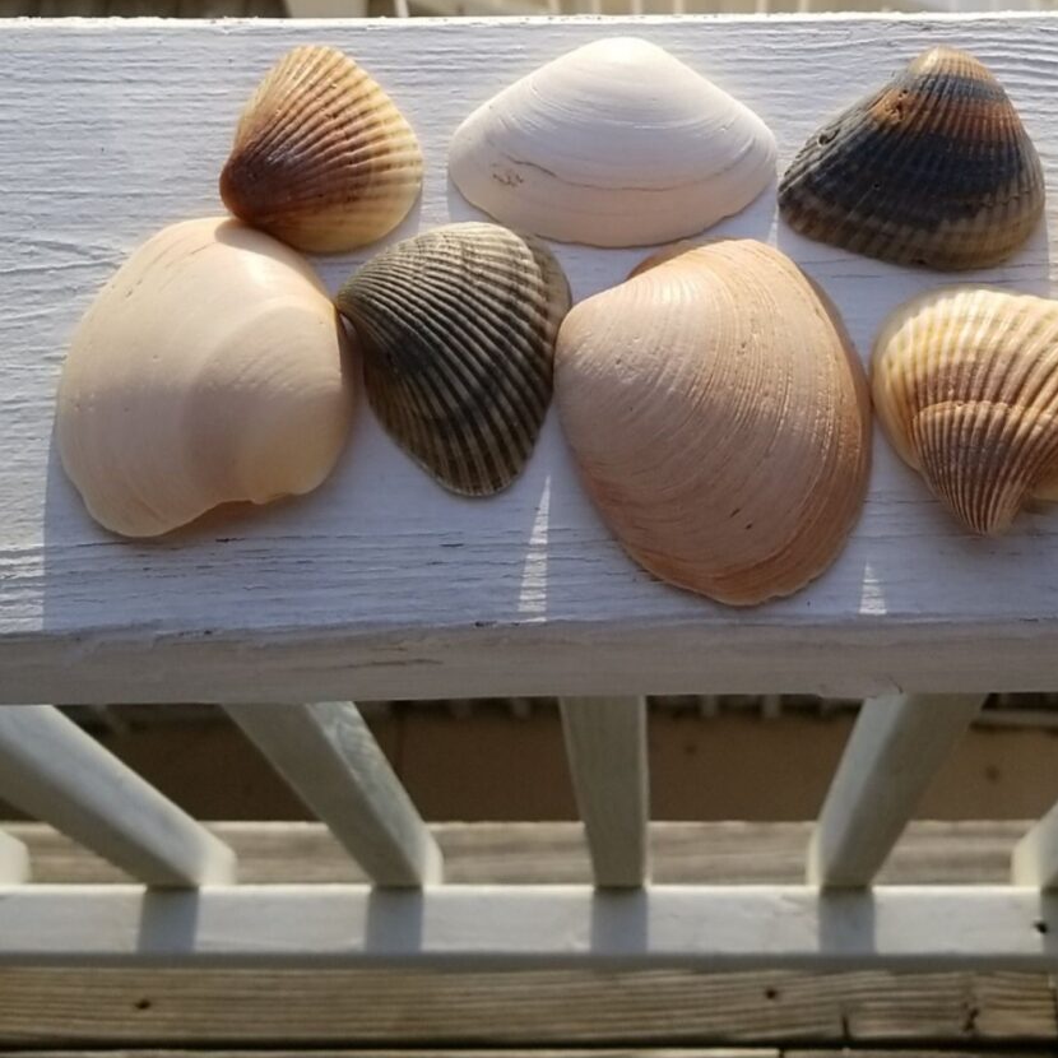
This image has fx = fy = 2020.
depth from camera for the seashell at pixel (718, 418)
Give it in cm.
Answer:
It's 44.9cm away.
Tell me how far into the scene the dark gray ribbed shell at pixel (460, 347) sits, measured from the camera. Give it in cm.
Answer:
Roughly 45.7cm.
Checking: how far is the smooth white clam shell at pixel (611, 148) from the dark gray ribbed shell at pixel (460, 347) (cm)?
Answer:
~6.0cm
please estimate depth for point (854, 84)
Give it in cm.
Answer:
That's 49.4cm.
